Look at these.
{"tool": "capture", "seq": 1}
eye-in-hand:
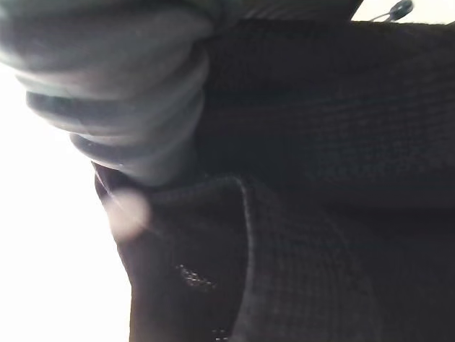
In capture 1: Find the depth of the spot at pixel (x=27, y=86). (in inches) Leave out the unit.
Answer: 2.4
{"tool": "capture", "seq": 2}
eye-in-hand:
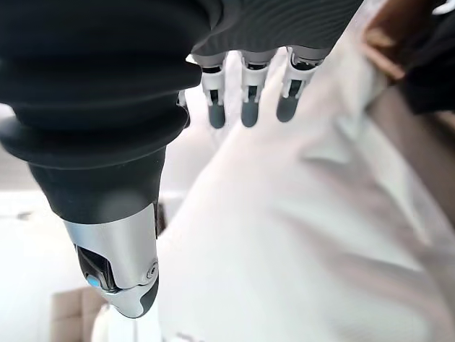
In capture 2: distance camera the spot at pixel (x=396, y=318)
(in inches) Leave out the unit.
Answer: 9.3
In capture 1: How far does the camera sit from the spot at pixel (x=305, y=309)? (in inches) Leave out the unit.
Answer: 2.1
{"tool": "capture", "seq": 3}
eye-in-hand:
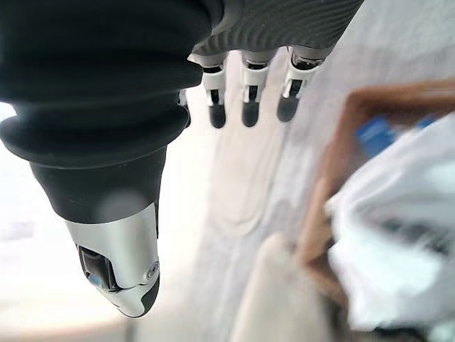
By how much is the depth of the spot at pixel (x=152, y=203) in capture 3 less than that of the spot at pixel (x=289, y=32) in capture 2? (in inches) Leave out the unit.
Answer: 1.0
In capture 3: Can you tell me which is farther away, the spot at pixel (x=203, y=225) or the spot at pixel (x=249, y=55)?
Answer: spot at pixel (x=203, y=225)
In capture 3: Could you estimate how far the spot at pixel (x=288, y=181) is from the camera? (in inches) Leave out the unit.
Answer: 33.6
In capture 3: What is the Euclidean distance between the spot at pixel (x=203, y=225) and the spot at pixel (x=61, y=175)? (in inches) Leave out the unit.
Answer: 50.1
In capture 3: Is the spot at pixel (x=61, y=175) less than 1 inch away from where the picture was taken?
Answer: No
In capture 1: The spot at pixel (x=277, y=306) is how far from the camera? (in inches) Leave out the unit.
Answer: 2.0
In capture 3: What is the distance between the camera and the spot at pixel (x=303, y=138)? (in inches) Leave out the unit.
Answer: 32.5
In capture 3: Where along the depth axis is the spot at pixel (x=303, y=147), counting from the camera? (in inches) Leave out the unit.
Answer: 32.2
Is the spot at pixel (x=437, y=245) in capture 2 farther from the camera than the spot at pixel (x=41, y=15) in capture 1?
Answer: Yes
